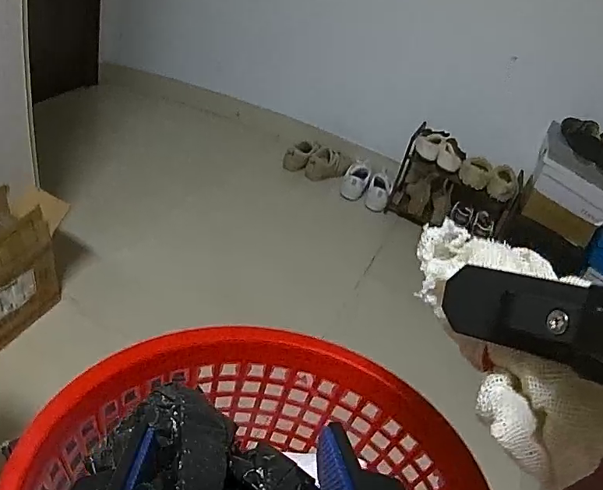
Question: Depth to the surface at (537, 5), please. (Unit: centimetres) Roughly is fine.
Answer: 130 cm

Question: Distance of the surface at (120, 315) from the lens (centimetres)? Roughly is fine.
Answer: 105 cm

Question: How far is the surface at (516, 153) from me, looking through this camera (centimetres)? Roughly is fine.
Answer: 159 cm

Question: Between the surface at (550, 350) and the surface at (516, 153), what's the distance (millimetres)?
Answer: 1702 mm

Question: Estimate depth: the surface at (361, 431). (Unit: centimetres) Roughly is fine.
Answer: 23 cm

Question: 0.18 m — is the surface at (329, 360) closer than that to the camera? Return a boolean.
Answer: false

